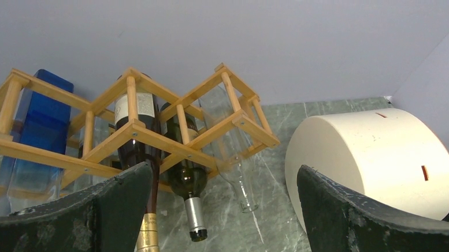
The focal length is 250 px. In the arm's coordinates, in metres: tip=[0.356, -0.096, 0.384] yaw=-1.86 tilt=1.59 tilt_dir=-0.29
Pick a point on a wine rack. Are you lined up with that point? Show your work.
Wine rack: at (7, 101)
Where the gripper would land if lowered straight down: below the image
Gap right in the image ~ -0.270 m
Gap up in the image ~ 0.158 m
Image right, in the arm's axes = (cos(yaw), sin(yaw)) = (cos(-1.86), sin(-1.86)) = (-0.285, -0.958)
Image up, in the arm's axes = (-sin(yaw), cos(yaw)) = (0.958, -0.285)
Move = gap right * image right + gap up * image up = -0.270 * (-0.285, -0.958) + 0.158 * (0.958, -0.285) = (0.228, 0.214) m
Target = tip + move = (0.356, -0.096) + (0.228, 0.214) = (0.584, 0.118) m
Distance to move = sqrt(0.228**2 + 0.214**2) = 0.313 m
Lined up (within 0.02 m)? 0.313 >= 0.02, so no
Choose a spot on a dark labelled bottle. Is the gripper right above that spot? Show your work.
Dark labelled bottle: at (186, 174)
Where the gripper would land if lowered straight down: below the image
Gap right in the image ~ -0.036 m
Gap up in the image ~ 0.156 m
Image right, in the arm's axes = (cos(yaw), sin(yaw)) = (cos(-1.86), sin(-1.86)) = (-0.285, -0.958)
Image up, in the arm's axes = (-sin(yaw), cos(yaw)) = (0.958, -0.285)
Move = gap right * image right + gap up * image up = -0.036 * (-0.285, -0.958) + 0.156 * (0.958, -0.285) = (0.160, -0.010) m
Target = tip + move = (0.356, -0.096) + (0.160, -0.010) = (0.516, -0.106) m
Distance to move = sqrt(0.160**2 + (-0.010)**2) = 0.160 m
Lined up (within 0.02 m)? 0.160 >= 0.02, so no
